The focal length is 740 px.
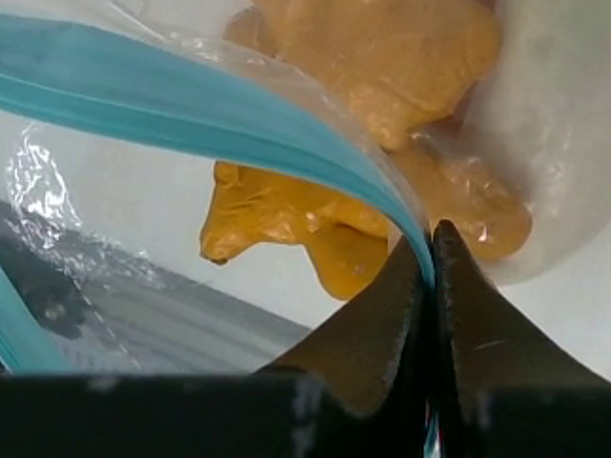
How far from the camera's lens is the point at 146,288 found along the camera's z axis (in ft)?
1.685

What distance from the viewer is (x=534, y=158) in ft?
0.690

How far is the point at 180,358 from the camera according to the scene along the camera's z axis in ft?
1.788

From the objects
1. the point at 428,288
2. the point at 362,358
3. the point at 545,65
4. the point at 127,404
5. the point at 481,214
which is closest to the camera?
the point at 127,404

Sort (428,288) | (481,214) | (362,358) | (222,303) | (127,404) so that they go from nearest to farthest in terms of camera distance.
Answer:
(127,404), (362,358), (428,288), (481,214), (222,303)

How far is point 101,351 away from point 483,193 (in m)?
0.428

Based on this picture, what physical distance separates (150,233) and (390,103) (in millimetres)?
293

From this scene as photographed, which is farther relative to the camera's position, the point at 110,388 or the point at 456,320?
the point at 456,320

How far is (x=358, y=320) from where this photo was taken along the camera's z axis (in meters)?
0.097

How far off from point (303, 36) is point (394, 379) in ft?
0.576

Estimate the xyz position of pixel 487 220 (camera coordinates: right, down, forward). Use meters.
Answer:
(0.057, -0.004, 0.223)

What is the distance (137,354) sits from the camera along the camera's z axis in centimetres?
56.5

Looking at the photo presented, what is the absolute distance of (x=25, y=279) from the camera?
1.849 ft

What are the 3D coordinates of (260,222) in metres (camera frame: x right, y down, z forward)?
(-0.015, -0.004, 0.244)

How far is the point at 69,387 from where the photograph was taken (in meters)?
0.034

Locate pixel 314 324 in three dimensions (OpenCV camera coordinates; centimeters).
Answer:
(0.6, 5.7, 46.0)

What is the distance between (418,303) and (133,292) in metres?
0.438

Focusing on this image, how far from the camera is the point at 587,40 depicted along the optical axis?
186 mm

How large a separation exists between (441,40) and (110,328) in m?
0.417

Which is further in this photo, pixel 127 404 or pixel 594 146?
pixel 594 146

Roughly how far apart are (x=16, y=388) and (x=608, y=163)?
206 mm

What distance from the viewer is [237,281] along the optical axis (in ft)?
1.532
